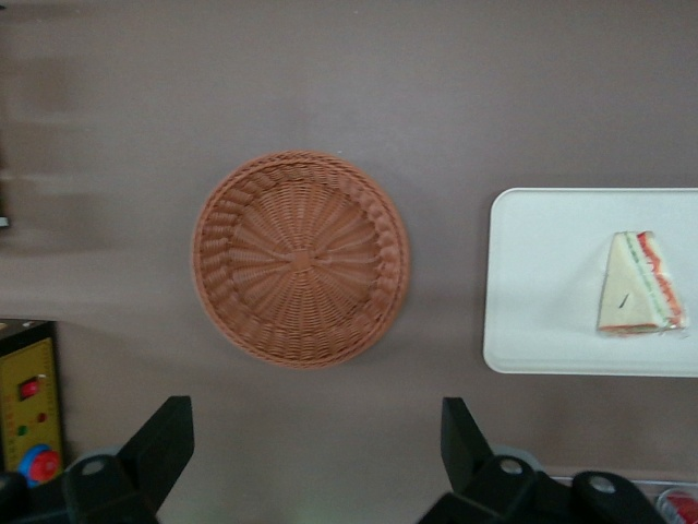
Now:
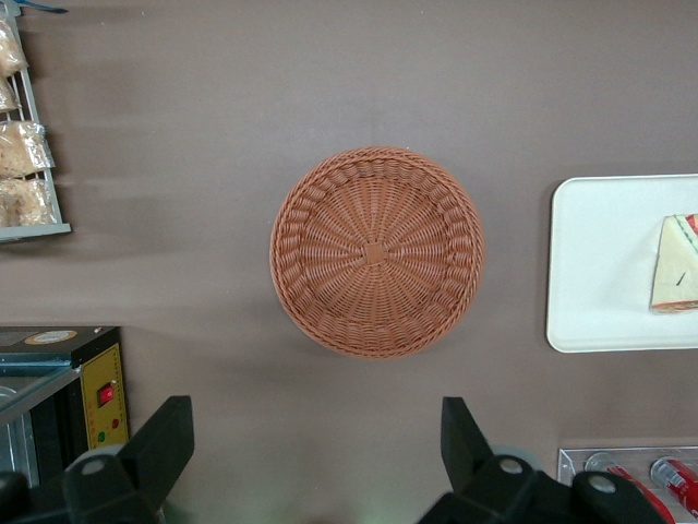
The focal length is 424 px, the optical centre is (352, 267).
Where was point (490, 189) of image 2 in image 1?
[425, 197]
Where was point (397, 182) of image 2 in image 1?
[326, 187]
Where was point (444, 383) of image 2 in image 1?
[373, 396]
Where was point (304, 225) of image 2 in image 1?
[232, 228]
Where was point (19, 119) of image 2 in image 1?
out of view
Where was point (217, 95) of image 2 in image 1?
[150, 94]
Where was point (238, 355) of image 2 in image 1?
[168, 356]
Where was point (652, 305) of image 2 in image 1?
[599, 327]
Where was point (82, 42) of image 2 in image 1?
[18, 37]
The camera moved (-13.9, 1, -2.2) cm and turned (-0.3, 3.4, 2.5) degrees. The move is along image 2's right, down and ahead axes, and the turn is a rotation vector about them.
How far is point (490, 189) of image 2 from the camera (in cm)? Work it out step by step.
Match in image 1: (425, 197)
Lens distortion: small
With the camera's turn undone = (425, 197) rotated by (0.3, -3.4, -2.5) degrees = (396, 193)
Parallax in x = 396 − 490 = -94 px
Pixels from centre = 396 − 352 = 44 px
Depth = (focal length × move right − pixels from centre × move ahead) ÷ parallax = (424 × (-13.9) − 44 × (-2.2)) ÷ (-94) = (-5893.6 − (-96.8)) ÷ (-94) = -5796.8 ÷ (-94) = 61.7 cm
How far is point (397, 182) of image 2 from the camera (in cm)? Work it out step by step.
Match in image 1: (326, 187)
Lens distortion: small
With the camera's turn undone = (326, 187) rotated by (0.3, -3.4, -2.5) degrees = (297, 186)
Parallax in x = 297 − 397 = -100 px
Pixels from centre = 297 − 352 = -55 px
Depth = (focal length × move right − pixels from centre × move ahead) ÷ parallax = (424 × (-13.9) − (-55) × (-2.2)) ÷ (-100) = (-5893.6 − 121) ÷ (-100) = -6014.6 ÷ (-100) = 60.1 cm
